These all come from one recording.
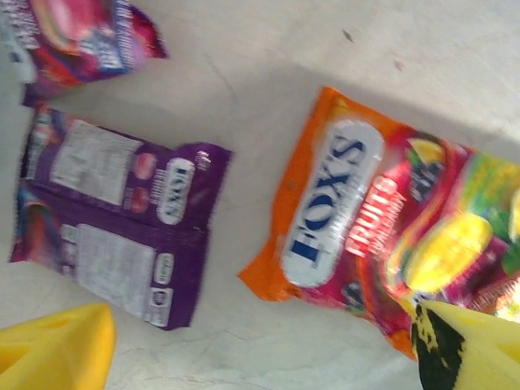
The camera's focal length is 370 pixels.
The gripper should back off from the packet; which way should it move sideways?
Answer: left
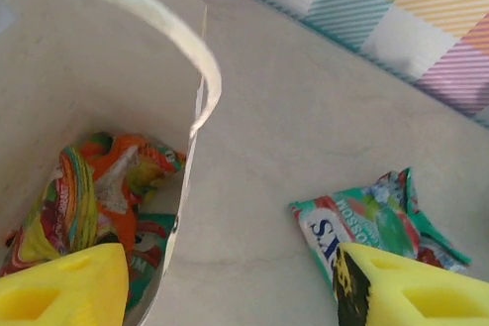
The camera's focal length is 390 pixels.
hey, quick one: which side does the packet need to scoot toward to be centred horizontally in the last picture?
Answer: right
